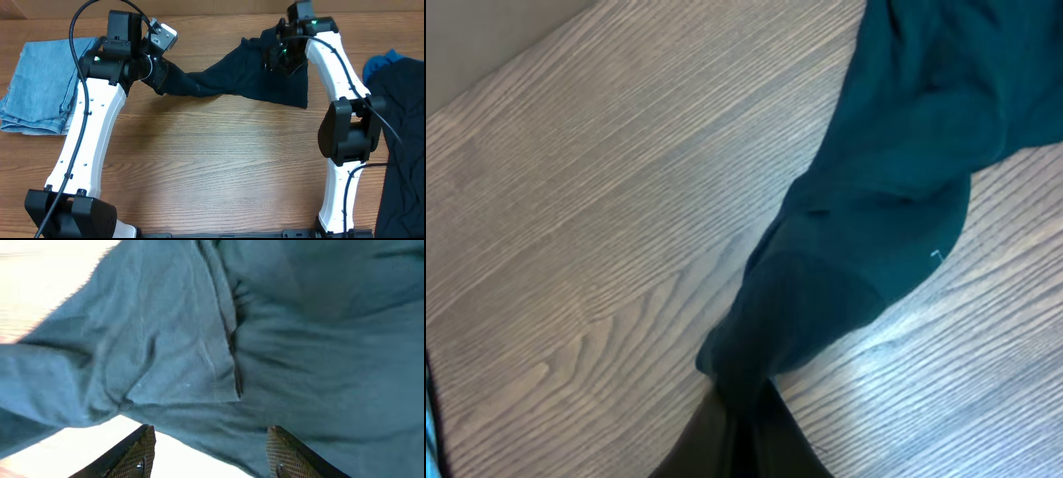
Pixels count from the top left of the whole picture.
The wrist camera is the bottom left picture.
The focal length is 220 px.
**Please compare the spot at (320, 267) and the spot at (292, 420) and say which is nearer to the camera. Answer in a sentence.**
It looks like the spot at (320, 267) is nearer.

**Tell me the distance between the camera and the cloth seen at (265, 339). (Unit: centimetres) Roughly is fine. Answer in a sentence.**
I'd estimate 17 centimetres.

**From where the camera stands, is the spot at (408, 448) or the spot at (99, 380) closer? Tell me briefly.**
Looks like the spot at (408, 448).

